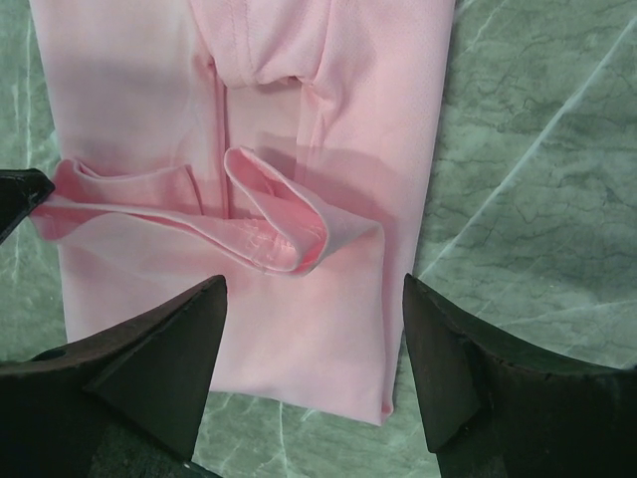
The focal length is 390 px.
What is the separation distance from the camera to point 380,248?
191 millimetres

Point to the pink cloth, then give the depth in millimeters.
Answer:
[299,338], 225 millimeters

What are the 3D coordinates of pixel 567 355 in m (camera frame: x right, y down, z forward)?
(0.118, 0.057, 0.189)

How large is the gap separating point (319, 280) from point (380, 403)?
8.3cm

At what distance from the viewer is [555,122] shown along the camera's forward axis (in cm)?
16.0

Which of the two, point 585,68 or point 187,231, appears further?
point 187,231

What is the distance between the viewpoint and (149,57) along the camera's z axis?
222 millimetres

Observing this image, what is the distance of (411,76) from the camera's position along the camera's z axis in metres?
0.165

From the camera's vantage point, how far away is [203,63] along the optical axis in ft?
0.685

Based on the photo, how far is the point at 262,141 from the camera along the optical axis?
0.213 m

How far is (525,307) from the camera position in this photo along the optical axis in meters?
0.189

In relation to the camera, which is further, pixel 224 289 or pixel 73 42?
pixel 73 42

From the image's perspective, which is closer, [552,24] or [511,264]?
[552,24]

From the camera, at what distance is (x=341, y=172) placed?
0.639 feet

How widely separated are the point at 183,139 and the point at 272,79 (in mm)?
83

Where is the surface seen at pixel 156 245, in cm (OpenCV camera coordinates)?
(-10.5, 0.5, 24.1)

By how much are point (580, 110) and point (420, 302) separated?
109 millimetres

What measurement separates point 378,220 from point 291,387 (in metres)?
0.121
